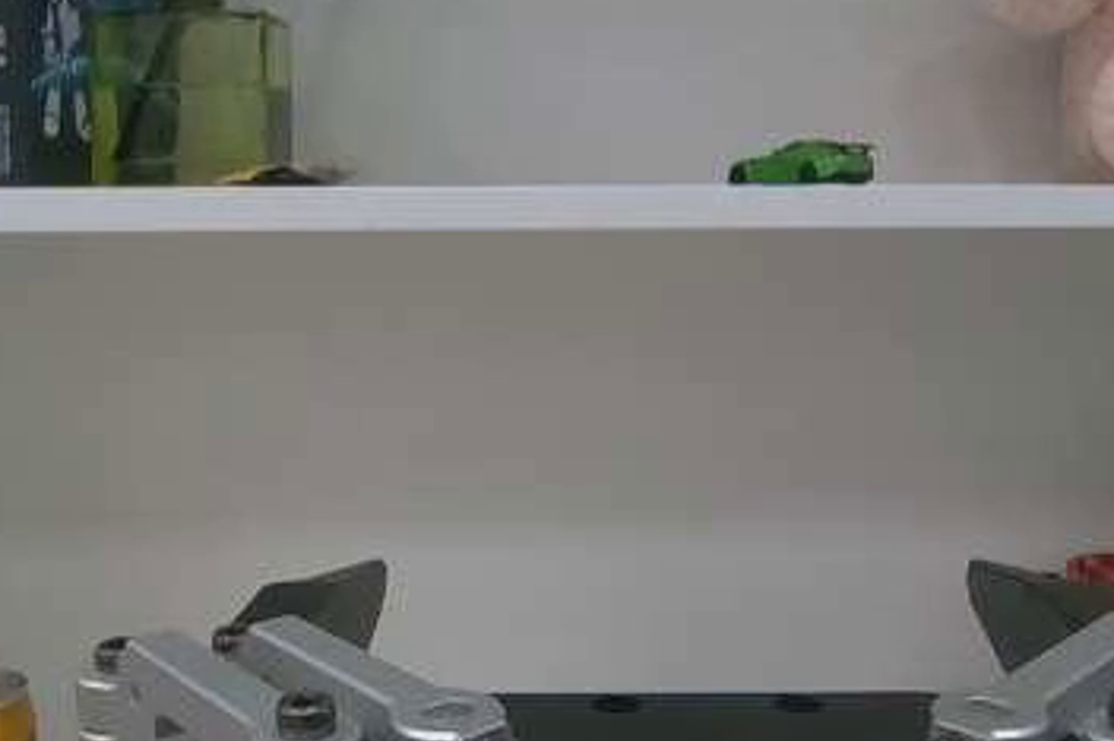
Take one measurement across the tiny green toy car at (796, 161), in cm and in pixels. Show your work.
True span ~ 7.3 cm
Endpoints: (735, 161), (871, 161)
Apparent span = 871 - 735 = 136 px
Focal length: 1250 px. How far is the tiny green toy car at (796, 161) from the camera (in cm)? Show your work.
Depth = focal length * true span / apparent span = 1250 * 7.3 / 136 = 67.1 cm
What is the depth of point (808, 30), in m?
0.769
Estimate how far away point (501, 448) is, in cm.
77.4
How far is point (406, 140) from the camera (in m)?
0.756
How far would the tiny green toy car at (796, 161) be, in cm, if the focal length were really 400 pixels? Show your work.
Depth = focal length * true span / apparent span = 400 * 7.3 / 136 = 21.5 cm
